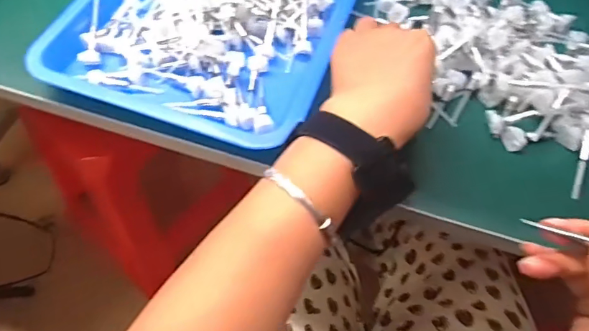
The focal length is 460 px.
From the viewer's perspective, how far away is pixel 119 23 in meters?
0.444

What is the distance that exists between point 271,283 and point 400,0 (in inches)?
13.56

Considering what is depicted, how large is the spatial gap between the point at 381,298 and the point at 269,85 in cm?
36.8

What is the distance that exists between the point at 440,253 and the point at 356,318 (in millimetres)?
138

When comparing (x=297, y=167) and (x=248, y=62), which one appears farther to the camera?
(x=248, y=62)

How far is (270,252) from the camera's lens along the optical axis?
272 mm

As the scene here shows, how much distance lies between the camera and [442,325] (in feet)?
1.812

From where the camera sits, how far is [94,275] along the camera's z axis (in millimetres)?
1081

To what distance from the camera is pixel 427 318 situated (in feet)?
1.849

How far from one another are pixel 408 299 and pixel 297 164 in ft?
1.197

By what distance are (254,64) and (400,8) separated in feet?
0.511

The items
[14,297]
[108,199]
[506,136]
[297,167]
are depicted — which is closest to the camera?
[297,167]

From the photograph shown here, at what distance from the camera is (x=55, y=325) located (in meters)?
1.061

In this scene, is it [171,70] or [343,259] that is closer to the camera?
[171,70]

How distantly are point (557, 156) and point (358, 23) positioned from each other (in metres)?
0.192

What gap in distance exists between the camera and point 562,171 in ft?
1.264

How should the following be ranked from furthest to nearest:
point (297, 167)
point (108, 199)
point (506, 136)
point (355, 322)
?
point (108, 199), point (355, 322), point (506, 136), point (297, 167)

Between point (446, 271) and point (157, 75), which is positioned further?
point (446, 271)

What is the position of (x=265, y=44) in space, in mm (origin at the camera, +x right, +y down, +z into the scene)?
(-29, -116, 429)

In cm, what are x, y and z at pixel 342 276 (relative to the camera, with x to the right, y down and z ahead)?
(5.7, 13.8, 60.6)

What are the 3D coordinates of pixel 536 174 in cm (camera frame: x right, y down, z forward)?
(19.5, 0.5, 39.8)

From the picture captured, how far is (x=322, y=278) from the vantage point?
0.578m

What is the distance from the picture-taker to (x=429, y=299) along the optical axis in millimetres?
584
